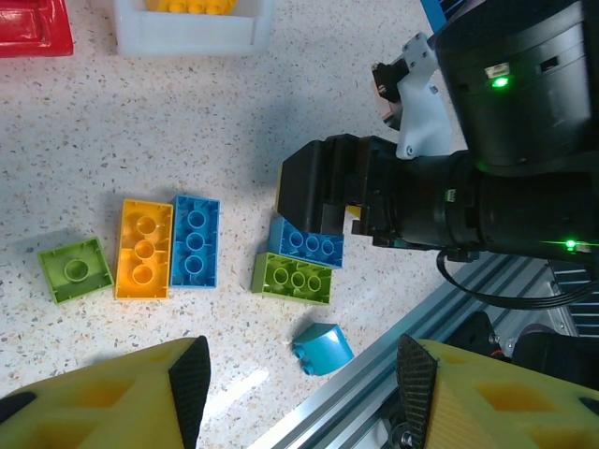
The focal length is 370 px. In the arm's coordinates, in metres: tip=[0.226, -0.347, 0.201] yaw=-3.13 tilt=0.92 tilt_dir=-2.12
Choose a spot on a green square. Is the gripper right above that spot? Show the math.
Green square: pixel (75, 269)
Spot straight below the gripper: (145, 335)
Gap right in the image ~ -0.048 m
Gap up in the image ~ 0.038 m
Image right, in the arm's axes = (cos(yaw), sin(yaw)) = (cos(-3.13), sin(-3.13)) = (-1.000, -0.012)
Image up, in the arm's axes = (-sin(yaw), cos(yaw)) = (0.012, -1.000)
Move = gap right * image right + gap up * image up = -0.048 * (-1.000, -0.012) + 0.038 * (0.012, -1.000) = (0.048, -0.037) m
New position = tip + move = (0.226, -0.347) + (0.048, -0.037) = (0.274, -0.384) m
Length of the move = sqrt(0.048**2 + (-0.037)**2) = 0.061 m
Lined up (within 0.02 m)? 0.061 >= 0.02, so no
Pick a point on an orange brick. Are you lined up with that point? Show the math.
Orange brick: pixel (143, 248)
Spot straight below the gripper: (145, 335)
Gap right in the image ~ -0.011 m
Gap up in the image ~ 0.054 m
Image right, in the arm's axes = (cos(yaw), sin(yaw)) = (cos(-3.13), sin(-3.13)) = (-1.000, -0.012)
Image up, in the arm's axes = (-sin(yaw), cos(yaw)) = (0.012, -1.000)
Move = gap right * image right + gap up * image up = -0.011 * (-1.000, -0.012) + 0.054 * (0.012, -1.000) = (0.012, -0.054) m
New position = tip + move = (0.226, -0.347) + (0.012, -0.054) = (0.238, -0.401) m
Length of the move = sqrt(0.012**2 + (-0.054)**2) = 0.055 m
Lined up (within 0.02 m)? 0.055 >= 0.02, so no
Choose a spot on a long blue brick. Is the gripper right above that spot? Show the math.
Long blue brick: pixel (195, 241)
Spot straight below the gripper: (145, 335)
Gap right in the image ~ 0.023 m
Gap up in the image ~ 0.064 m
Image right, in the arm's axes = (cos(yaw), sin(yaw)) = (cos(-3.13), sin(-3.13)) = (-1.000, -0.012)
Image up, in the arm's axes = (-sin(yaw), cos(yaw)) = (0.012, -1.000)
Move = gap right * image right + gap up * image up = 0.023 * (-1.000, -0.012) + 0.064 * (0.012, -1.000) = (-0.022, -0.064) m
New position = tip + move = (0.226, -0.347) + (-0.022, -0.064) = (0.204, -0.411) m
Length of the move = sqrt((-0.022)**2 + (-0.064)**2) = 0.068 m
Lined up (within 0.02 m)? 0.068 >= 0.02, so no
